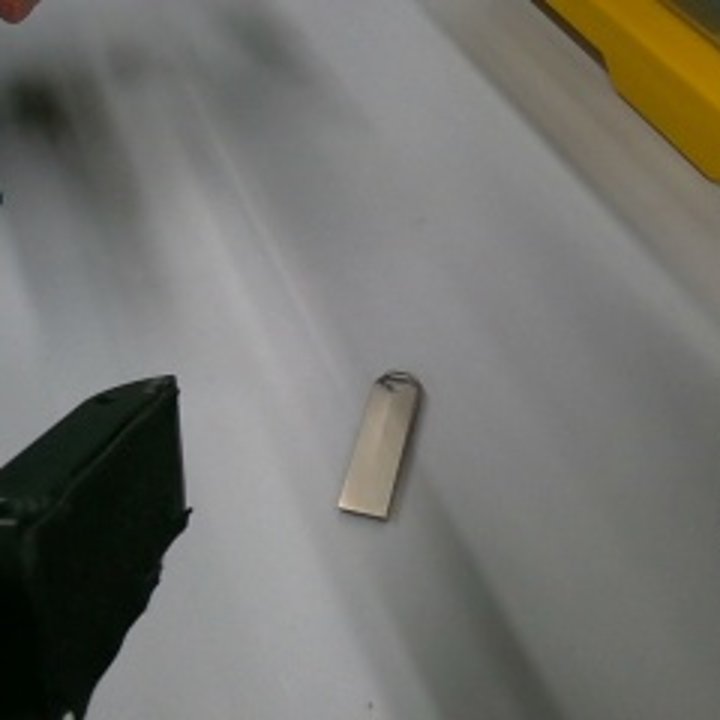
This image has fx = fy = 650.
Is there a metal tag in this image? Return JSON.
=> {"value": true}
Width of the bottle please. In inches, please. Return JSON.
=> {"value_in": null}
